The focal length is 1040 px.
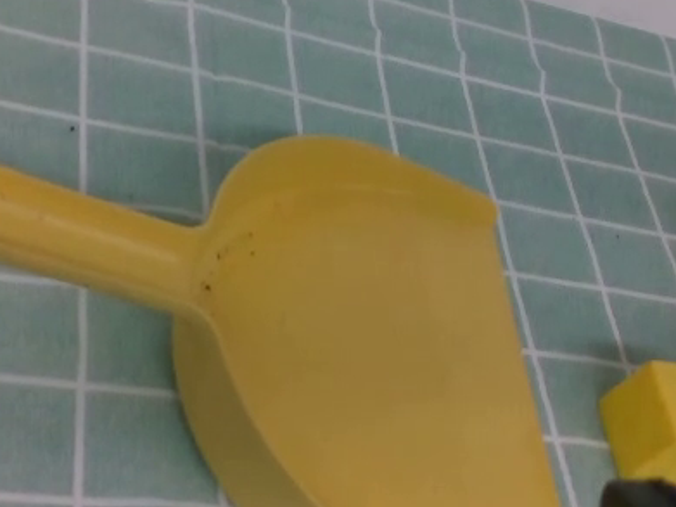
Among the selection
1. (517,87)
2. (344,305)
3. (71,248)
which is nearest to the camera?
(71,248)

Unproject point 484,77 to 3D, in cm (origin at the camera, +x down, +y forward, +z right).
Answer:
(-9.1, 55.0, 7.5)

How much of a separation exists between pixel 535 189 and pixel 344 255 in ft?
0.425

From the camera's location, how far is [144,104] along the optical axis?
43.4 centimetres

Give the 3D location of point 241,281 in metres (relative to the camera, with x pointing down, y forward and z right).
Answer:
(0.011, 0.397, -0.037)

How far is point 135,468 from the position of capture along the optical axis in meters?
0.336

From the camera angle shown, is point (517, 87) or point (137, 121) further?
point (517, 87)

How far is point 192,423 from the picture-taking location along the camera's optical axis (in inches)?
13.59

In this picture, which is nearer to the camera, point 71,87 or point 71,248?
point 71,248

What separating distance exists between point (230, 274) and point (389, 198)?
0.295 ft

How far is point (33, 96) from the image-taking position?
411 millimetres

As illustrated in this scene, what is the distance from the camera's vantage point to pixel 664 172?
22.32 inches

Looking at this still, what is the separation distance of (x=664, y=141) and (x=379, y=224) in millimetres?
214

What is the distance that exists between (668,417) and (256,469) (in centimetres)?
17.2

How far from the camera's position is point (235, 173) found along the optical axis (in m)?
0.373

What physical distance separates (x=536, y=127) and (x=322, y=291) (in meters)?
0.188

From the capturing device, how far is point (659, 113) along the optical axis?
59.7 centimetres

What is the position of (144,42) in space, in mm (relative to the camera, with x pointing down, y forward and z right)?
(-92, 456, -85)

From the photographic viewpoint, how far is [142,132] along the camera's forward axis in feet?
1.392

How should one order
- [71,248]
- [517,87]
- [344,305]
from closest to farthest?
[71,248]
[344,305]
[517,87]

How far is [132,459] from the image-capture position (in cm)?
33.8

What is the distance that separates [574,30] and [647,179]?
106 mm
